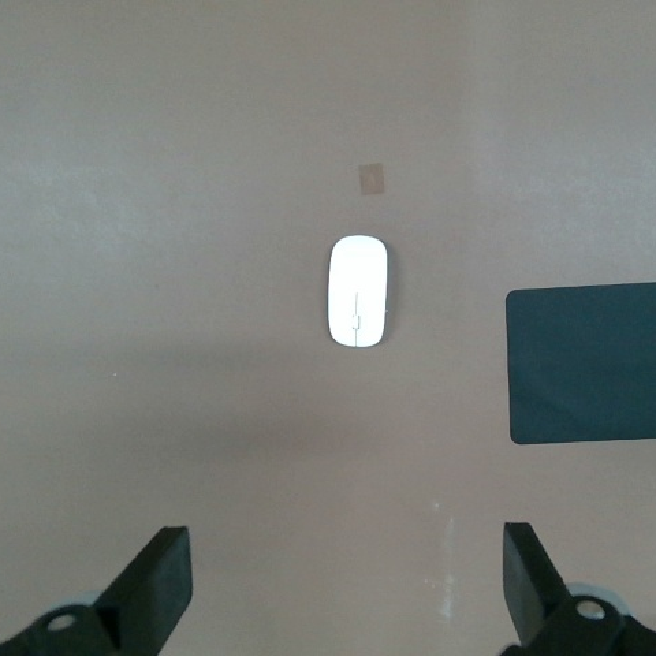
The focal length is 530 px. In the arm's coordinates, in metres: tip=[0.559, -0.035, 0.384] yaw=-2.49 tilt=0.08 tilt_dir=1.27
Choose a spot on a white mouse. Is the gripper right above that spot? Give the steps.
White mouse: pixel (358, 258)
Going straight down, the gripper lands at: (399, 341)
Gap right in the picture ~ -0.039 m
Gap up in the picture ~ 0.086 m
Picture right, in the arm's axes = (cos(yaw), sin(yaw)) = (cos(-2.49), sin(-2.49)) = (-0.795, -0.606)
Picture up, in the arm's axes = (-sin(yaw), cos(yaw)) = (0.606, -0.795)
Move = gap right * picture right + gap up * picture up = -0.039 * (-0.795, -0.606) + 0.086 * (0.606, -0.795) = (0.083, -0.045) m
Target = tip + move = (0.559, -0.035) + (0.083, -0.045) = (0.642, -0.080) m
Length of the move = sqrt(0.083**2 + (-0.045)**2) = 0.094 m
Lined up (within 0.02 m)? 0.094 >= 0.02, so no
